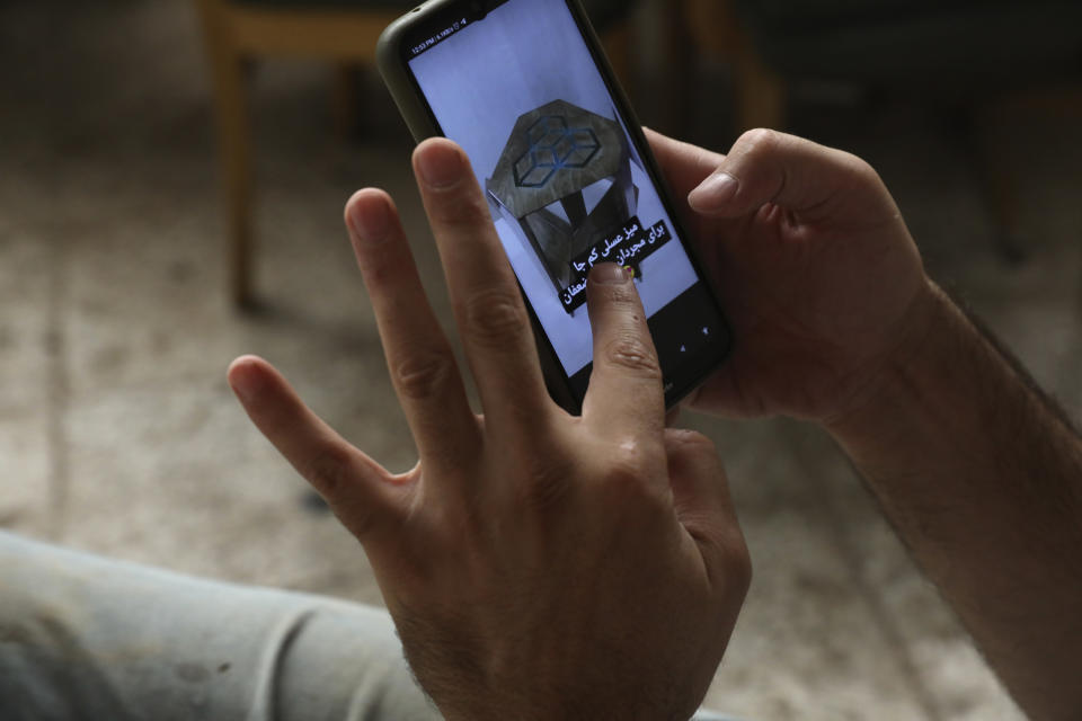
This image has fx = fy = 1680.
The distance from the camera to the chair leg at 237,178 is 2.3 meters.
